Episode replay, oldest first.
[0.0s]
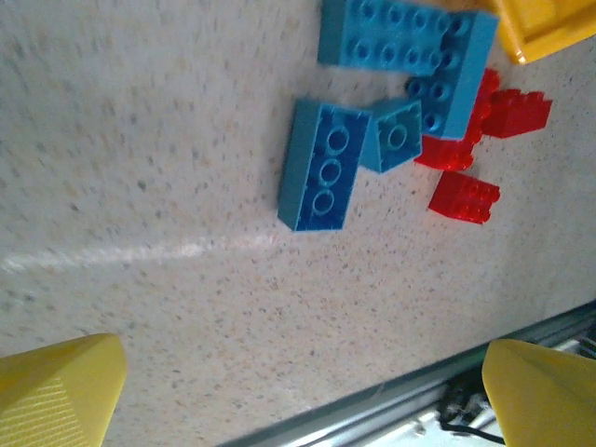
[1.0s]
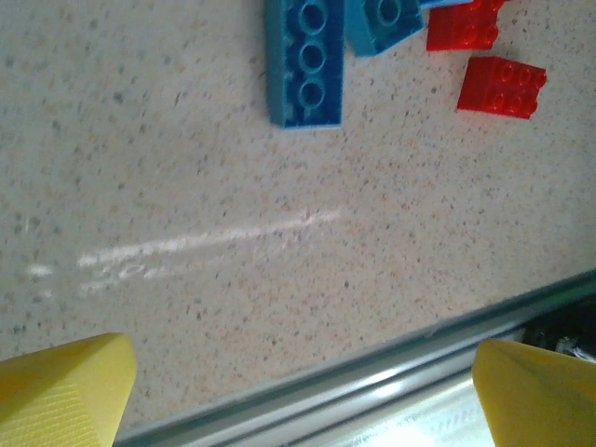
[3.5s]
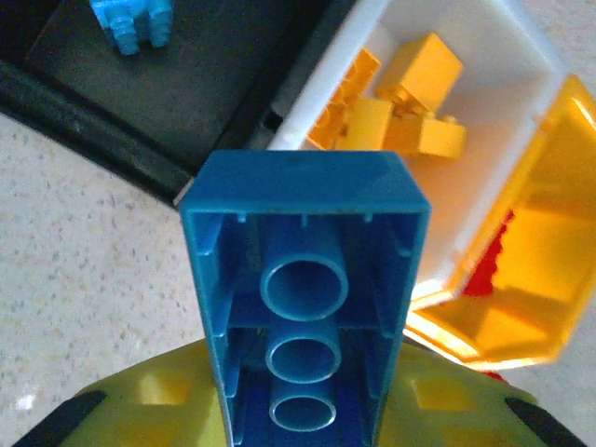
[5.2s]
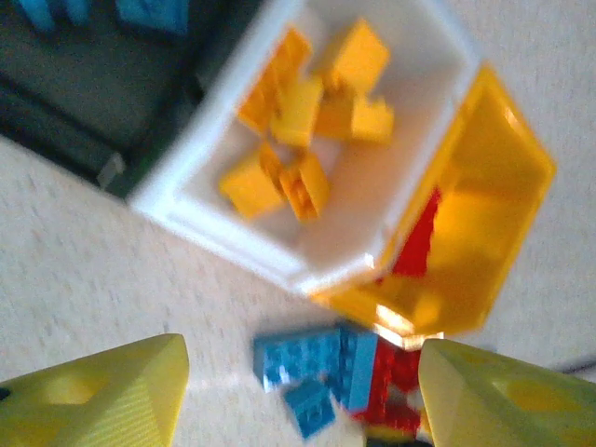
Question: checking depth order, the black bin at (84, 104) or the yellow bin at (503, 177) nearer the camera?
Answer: The black bin.

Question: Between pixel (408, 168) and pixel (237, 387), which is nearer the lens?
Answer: Pixel (408, 168).

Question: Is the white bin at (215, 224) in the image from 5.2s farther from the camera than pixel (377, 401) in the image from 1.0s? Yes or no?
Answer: No.

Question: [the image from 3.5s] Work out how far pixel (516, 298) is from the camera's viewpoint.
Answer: About 11 inches.

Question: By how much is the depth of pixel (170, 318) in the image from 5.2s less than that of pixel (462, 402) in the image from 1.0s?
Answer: 6 inches.

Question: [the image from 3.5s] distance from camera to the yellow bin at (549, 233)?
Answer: About 11 inches.

